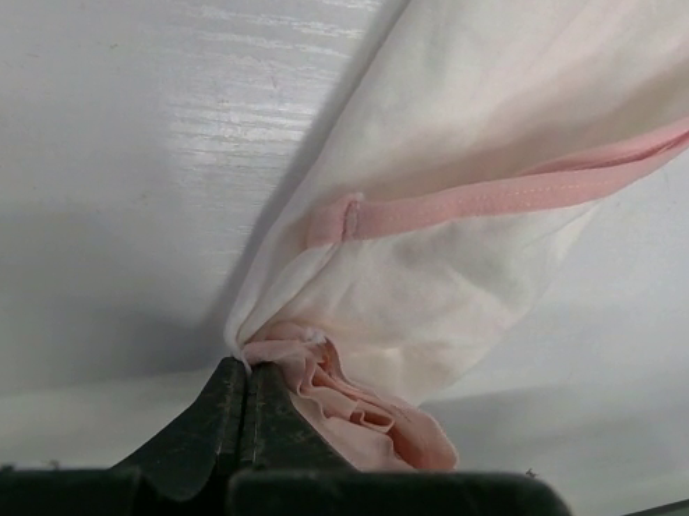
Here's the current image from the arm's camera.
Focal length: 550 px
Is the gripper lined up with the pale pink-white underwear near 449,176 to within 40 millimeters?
no

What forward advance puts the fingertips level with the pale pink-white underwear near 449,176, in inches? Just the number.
1.1

